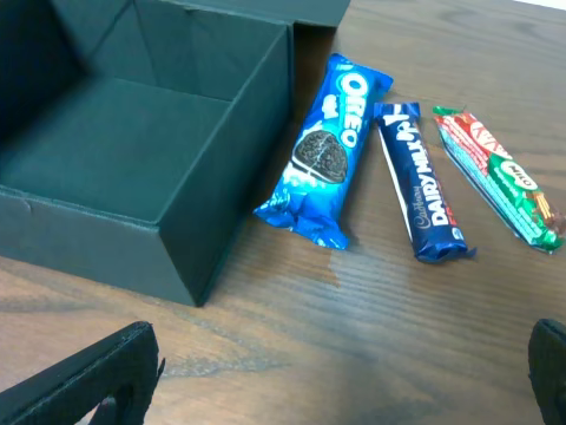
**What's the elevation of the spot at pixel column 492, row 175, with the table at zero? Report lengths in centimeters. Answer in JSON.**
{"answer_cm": 1.9}

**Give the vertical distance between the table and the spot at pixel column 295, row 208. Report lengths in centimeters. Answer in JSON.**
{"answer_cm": 3.7}

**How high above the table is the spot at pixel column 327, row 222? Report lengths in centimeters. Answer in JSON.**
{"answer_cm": 2.9}

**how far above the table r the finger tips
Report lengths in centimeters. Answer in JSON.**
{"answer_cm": 11.5}

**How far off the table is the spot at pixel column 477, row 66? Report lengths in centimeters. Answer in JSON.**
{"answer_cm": 0.0}

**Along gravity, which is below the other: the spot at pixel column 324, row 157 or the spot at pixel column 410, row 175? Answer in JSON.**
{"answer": "spot at pixel column 410, row 175"}

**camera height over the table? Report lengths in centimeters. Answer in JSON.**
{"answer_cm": 21.1}

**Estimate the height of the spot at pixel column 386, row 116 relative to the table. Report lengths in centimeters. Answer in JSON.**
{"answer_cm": 2.1}

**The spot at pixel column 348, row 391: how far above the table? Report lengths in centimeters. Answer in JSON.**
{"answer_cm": 0.0}

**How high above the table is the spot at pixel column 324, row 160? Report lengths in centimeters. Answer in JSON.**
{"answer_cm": 4.1}

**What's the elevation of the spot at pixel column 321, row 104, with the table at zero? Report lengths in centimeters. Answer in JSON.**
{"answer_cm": 3.7}

